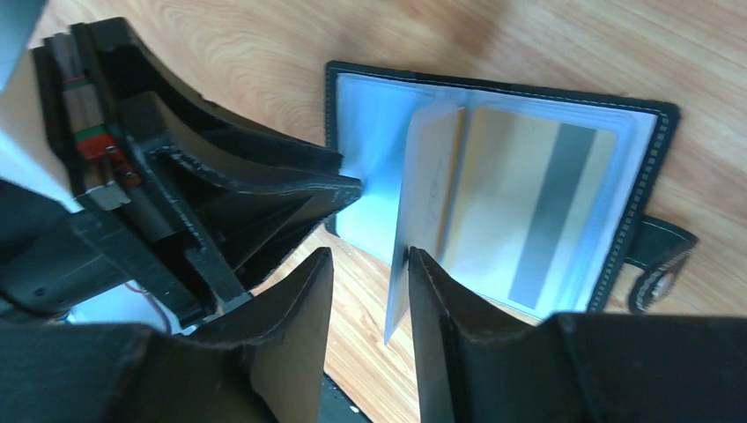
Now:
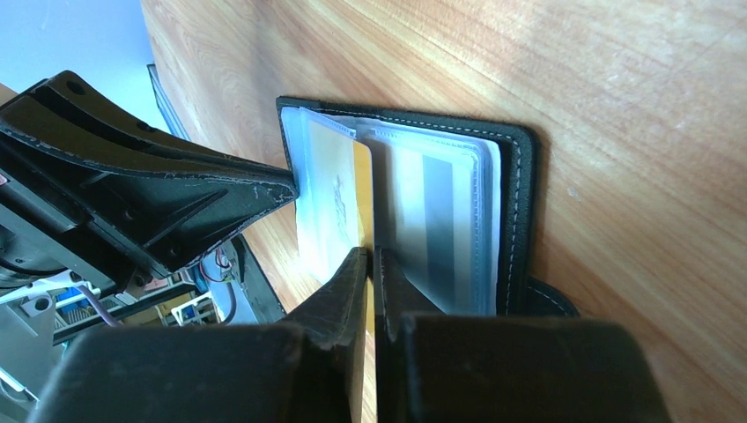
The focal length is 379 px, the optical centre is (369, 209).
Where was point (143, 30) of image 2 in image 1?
out of view
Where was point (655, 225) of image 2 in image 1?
out of view
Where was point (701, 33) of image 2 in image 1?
out of view
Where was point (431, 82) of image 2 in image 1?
[622, 48]
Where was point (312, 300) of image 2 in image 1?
on the gripper
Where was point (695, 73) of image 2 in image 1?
out of view
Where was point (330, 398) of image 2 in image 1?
on the gripper
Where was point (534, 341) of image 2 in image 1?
on the gripper
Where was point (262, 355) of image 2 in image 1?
on the gripper
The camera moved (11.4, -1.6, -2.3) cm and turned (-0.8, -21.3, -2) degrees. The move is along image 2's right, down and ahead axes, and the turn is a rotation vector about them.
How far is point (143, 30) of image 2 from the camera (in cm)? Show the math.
In image 1: out of view, so can't triangulate
Estimated depth ≈ 57.8 cm
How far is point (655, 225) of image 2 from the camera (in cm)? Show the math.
In image 1: out of view, so can't triangulate
Estimated depth ≈ 7.4 cm
